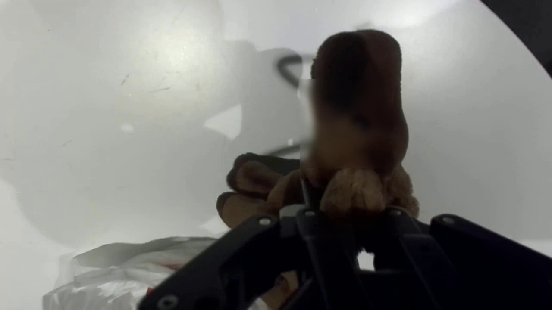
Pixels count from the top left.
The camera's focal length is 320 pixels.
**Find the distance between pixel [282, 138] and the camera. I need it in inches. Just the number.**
10.9

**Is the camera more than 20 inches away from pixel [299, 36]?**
No

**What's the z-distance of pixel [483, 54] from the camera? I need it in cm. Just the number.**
25.0

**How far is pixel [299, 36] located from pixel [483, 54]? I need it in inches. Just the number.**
5.8

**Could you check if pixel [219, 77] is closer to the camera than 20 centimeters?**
No

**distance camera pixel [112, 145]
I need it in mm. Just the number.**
281

